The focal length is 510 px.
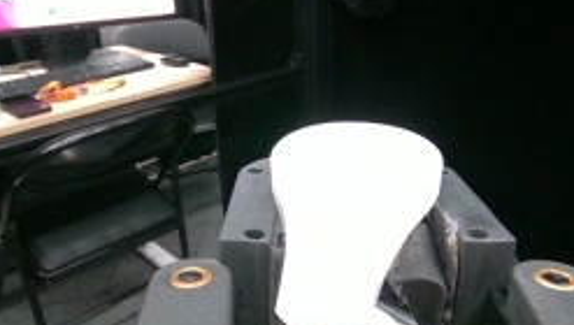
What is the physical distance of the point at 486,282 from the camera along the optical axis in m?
0.08

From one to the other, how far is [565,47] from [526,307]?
1113 mm

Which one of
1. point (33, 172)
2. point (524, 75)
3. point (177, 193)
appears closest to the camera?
point (33, 172)

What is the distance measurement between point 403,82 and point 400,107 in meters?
0.07

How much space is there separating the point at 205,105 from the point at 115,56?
52.2cm

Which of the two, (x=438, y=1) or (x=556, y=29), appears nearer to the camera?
(x=556, y=29)

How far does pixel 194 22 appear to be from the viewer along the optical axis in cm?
223.7

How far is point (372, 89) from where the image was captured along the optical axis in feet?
4.55

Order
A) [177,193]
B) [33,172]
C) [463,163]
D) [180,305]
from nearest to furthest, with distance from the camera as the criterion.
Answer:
[180,305] → [33,172] → [463,163] → [177,193]

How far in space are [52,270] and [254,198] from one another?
3.983 ft

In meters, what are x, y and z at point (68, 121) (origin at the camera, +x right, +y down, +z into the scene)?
(-0.482, -0.089, 1.127)

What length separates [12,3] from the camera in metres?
1.39

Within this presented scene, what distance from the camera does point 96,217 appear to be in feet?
4.32

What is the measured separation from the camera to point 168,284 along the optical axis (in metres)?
0.07

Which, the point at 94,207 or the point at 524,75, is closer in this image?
the point at 524,75

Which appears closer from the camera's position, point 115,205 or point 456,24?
point 456,24

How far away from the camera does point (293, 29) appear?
1.40 m

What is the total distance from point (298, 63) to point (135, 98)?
1.502 feet

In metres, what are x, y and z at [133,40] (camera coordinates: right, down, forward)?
(-0.616, -0.490, 2.056)

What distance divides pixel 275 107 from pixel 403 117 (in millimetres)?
357

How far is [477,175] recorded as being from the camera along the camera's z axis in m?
1.26

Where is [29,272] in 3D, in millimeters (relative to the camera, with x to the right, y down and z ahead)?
(-609, 262, 1197)

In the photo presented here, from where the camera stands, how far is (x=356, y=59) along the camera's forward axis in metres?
1.39
